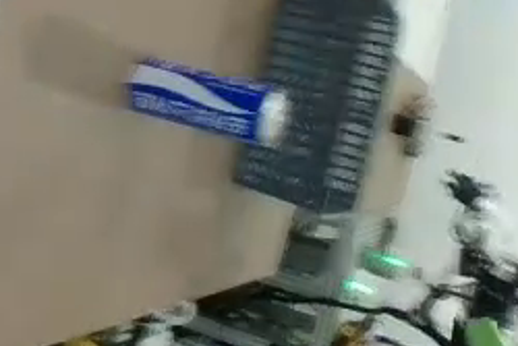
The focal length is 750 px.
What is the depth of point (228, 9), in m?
0.813
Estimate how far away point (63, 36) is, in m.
0.553
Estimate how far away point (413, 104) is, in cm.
320.9
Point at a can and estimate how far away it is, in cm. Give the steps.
Location: (204, 100)
Edges: (202, 128), (214, 76)
Span in the image = sqrt((214 - 202)^2 + (128 - 76)^2) = 53 px
True span ≈ 4.7 cm
Distance from the camera = focal length * true span / span in the image = 750 * 4.7 / 53 = 66.5 cm
